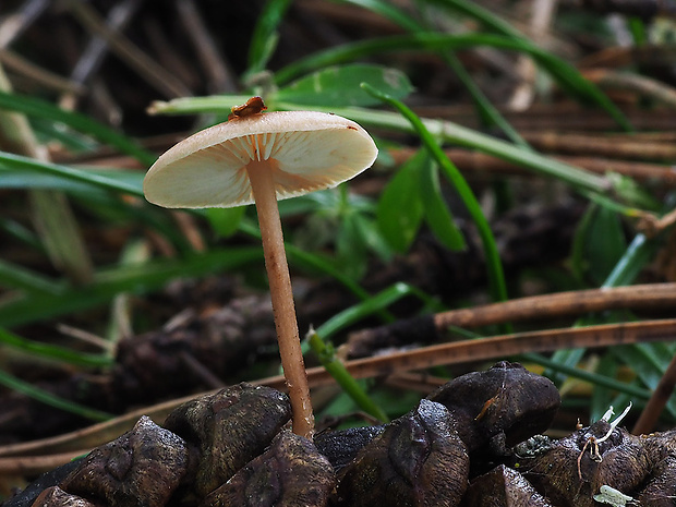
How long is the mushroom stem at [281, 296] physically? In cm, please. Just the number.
3.3
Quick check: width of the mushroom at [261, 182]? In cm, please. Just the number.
2.6
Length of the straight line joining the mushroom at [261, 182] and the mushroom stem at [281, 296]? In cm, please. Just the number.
1.4
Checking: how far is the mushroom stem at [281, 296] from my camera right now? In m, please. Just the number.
0.117
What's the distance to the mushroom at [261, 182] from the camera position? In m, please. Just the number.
0.120
